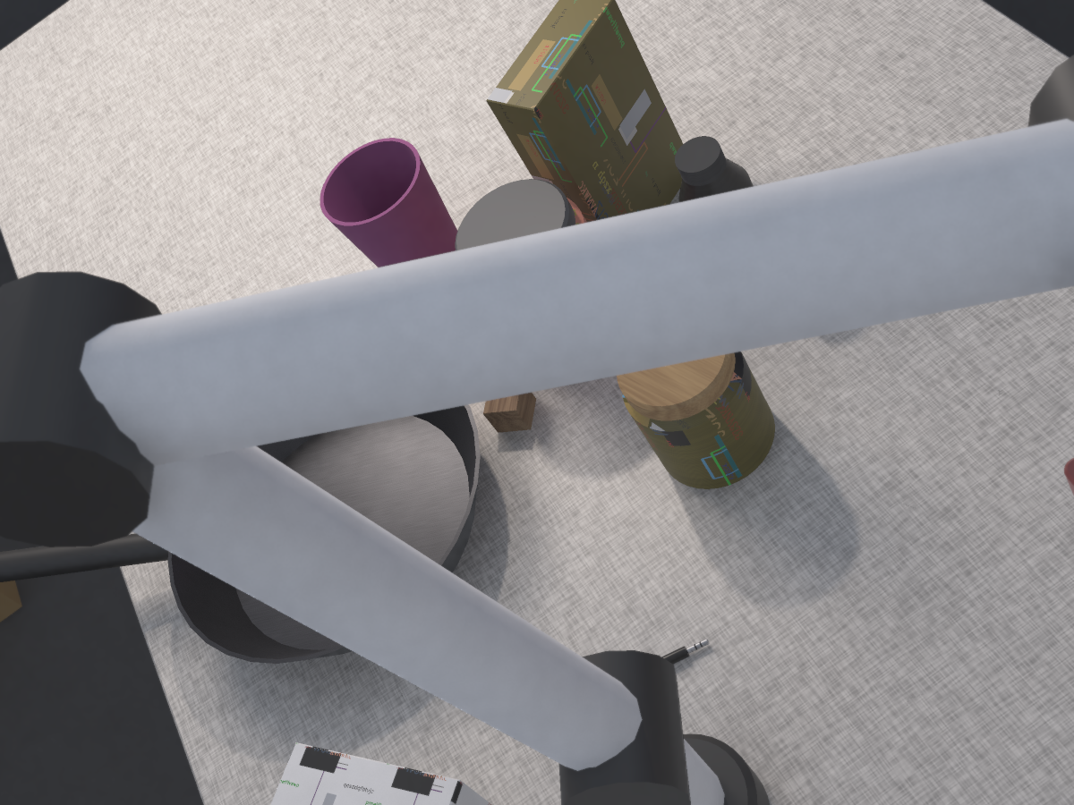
Comparing the jar at (702,419) with the block at (511,412), the nearer to the camera is the jar.
The image puts the cup at (378,190) at a depth of 1.069 m.
Looking through the camera, the box at (590,113) is about 0.947 m away.
Judging by eye, the point at (652,181) is 1.023 m from the camera.
